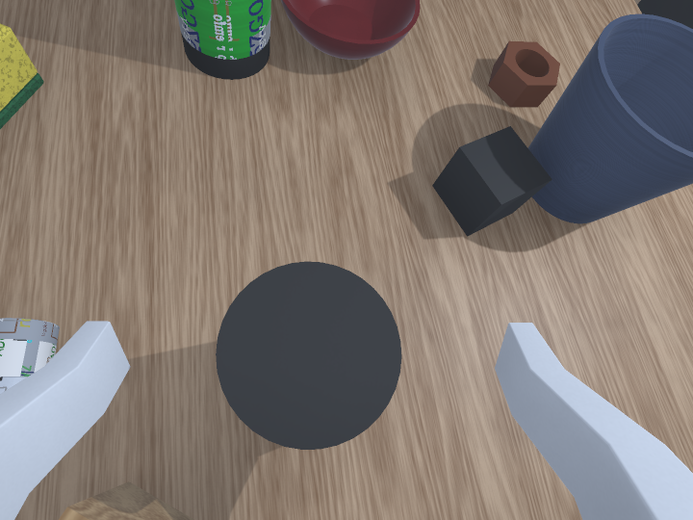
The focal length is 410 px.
In camera coordinates, the nut seen at <520, 83> has a depth of 26.7 cm.
Measured from the camera, the bowl seen at <352, 24> is 27.8 cm away.
The photo places the cube seen at <489, 180> at a depth of 20.7 cm.
Depth-wise, of the cup seen at <608, 136> and the battery seen at <24, 349>, the nearer is the battery.
Of the two, the cylinder seen at <308, 355> and the spot at <575, 138>, the one nearest the camera is the cylinder seen at <308, 355>.
Looking through the camera, the spot at <669, 75> is about 22.6 cm away.
Of the spot at <576, 40> and the spot at <434, 295>, the lower depth value goes to the spot at <434, 295>.
